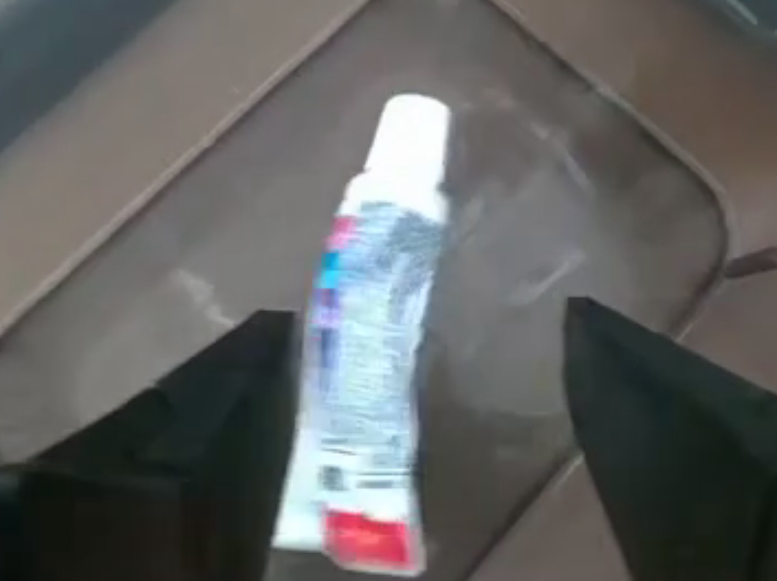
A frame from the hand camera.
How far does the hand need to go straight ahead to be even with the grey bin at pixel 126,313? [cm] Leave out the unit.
6.2
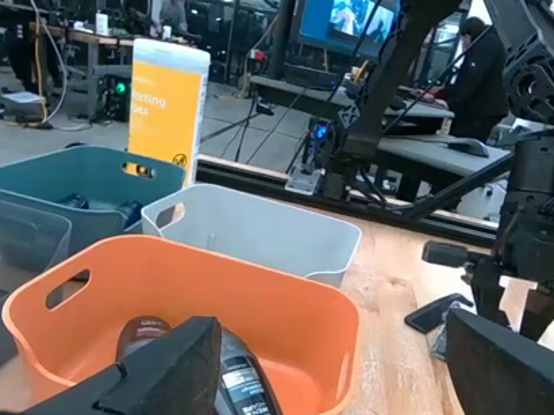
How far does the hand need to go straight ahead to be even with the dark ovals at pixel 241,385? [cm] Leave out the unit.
13.9
